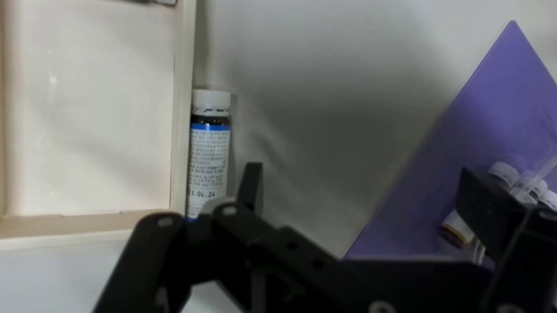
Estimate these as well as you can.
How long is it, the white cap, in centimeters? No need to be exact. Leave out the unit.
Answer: 2
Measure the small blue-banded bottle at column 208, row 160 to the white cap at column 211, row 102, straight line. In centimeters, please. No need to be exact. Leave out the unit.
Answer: 3
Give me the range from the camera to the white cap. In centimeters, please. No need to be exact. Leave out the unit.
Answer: 20
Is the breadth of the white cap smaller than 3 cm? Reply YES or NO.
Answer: YES.
